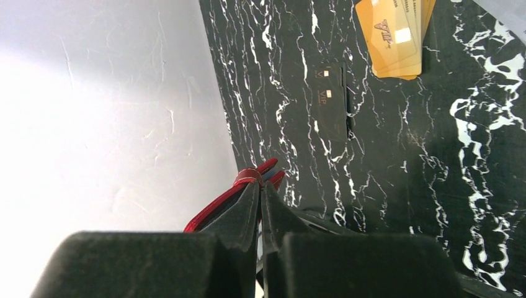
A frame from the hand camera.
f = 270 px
Estimate the distance between the camera and the black VIP credit card.

about 409 mm

Give me a length estimate for the black VIP credit card.

about 117 mm

